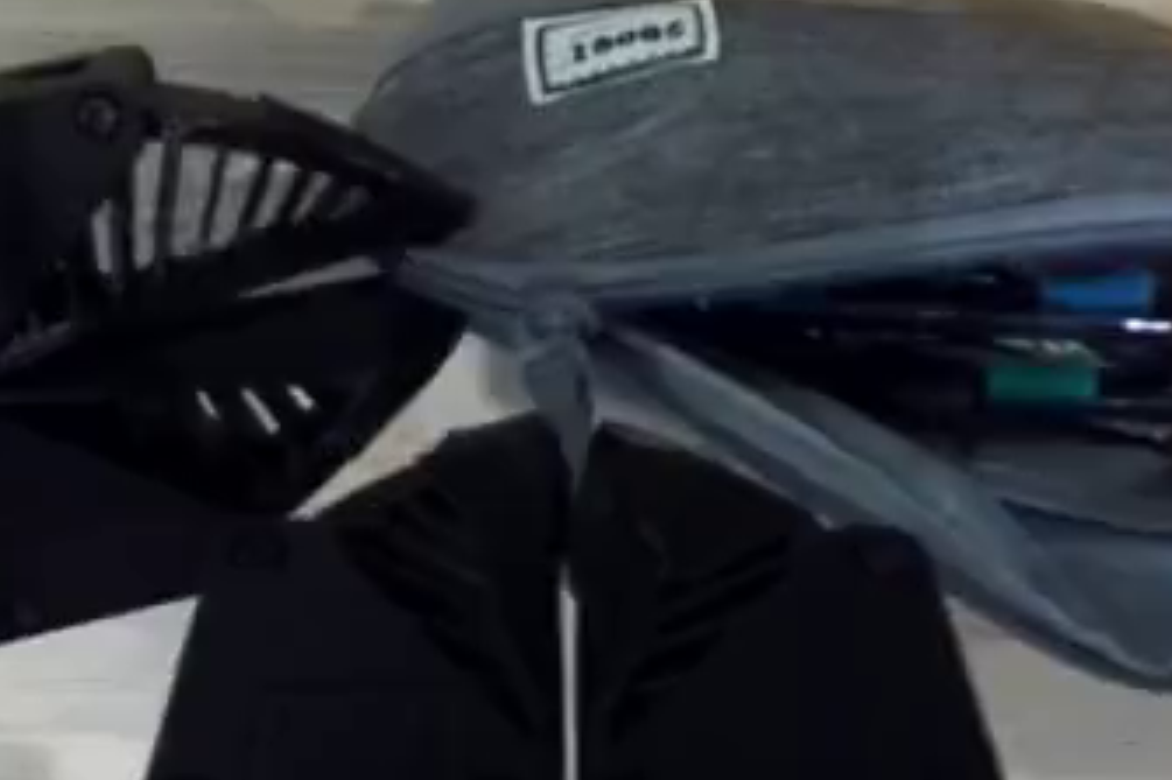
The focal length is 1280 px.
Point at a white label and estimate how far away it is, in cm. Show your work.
Position in the image: (596, 47)
Opposite edges: (527, 62), (718, 37)
Span in the image = √((718 - 527)² + (62 - 37)²) = 193 px
True span ≈ 3.6 cm
Depth = focal length · true span / span in the image = 1280 · 3.6 / 193 = 23.9 cm
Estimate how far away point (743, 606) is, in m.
0.131
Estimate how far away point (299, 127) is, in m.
0.204
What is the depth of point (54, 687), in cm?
35.7
